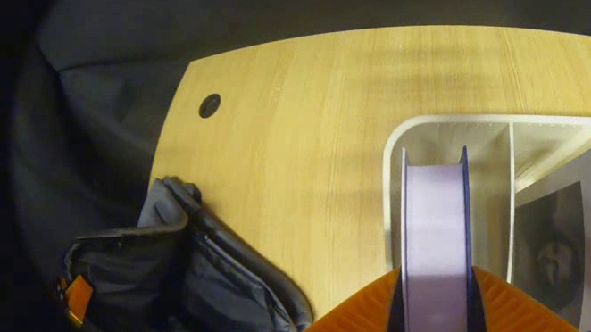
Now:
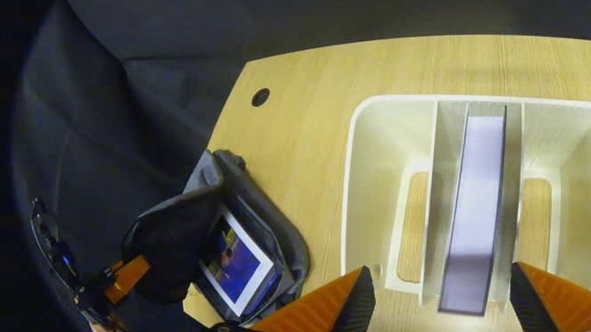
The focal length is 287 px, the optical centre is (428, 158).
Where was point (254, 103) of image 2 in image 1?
[203, 113]
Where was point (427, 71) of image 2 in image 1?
[423, 69]
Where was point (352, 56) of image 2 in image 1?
[323, 50]
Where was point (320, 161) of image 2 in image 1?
[302, 188]
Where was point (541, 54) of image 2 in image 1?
[549, 52]
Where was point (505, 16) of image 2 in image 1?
[516, 8]
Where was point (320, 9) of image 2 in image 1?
out of view
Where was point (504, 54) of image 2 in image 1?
[511, 51]
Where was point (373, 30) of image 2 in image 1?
[352, 19]
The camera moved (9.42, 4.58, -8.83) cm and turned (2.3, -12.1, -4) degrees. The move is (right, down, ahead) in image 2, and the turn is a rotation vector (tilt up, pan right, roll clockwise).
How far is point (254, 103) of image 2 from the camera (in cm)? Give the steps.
In image 1: (203, 113)
Lens distortion: too large to triangulate
Estimated depth ~ 60.2 cm
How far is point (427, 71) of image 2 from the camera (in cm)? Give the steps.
In image 1: (423, 69)
Lens distortion: too large to triangulate
Estimated depth ~ 50.7 cm
